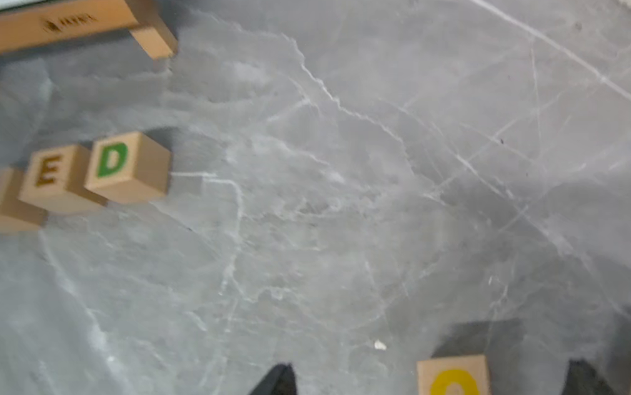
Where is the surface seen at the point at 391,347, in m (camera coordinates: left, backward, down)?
(-0.040, -0.218, 0.070)

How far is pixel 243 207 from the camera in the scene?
0.914ft

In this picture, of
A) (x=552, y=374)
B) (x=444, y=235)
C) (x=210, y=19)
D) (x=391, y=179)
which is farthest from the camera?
(x=210, y=19)

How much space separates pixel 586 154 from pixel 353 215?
13.6cm

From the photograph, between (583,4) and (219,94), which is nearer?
(583,4)

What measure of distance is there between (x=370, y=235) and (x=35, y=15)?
0.257 meters

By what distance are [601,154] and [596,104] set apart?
3.0cm

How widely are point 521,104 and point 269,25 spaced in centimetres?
19.5

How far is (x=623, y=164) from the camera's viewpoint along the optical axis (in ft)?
0.647

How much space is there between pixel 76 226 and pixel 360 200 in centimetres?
19.2

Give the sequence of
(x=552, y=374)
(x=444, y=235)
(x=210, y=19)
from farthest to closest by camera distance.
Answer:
(x=210, y=19)
(x=444, y=235)
(x=552, y=374)

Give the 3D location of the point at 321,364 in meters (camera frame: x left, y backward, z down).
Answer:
(-0.006, -0.229, 0.078)

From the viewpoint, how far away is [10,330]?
0.309 metres

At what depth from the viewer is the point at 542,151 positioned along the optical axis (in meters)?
0.216

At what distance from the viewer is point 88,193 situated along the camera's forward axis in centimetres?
30.4

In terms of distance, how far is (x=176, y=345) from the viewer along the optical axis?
26.4cm

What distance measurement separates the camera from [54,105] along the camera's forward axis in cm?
37.2

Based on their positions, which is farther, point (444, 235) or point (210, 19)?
point (210, 19)

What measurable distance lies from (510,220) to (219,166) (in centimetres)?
18.7

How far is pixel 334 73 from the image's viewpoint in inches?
11.31

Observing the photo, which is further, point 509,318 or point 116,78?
point 116,78

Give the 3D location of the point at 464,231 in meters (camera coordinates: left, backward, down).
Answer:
(-0.082, -0.220, 0.018)

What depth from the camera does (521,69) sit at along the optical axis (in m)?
0.236
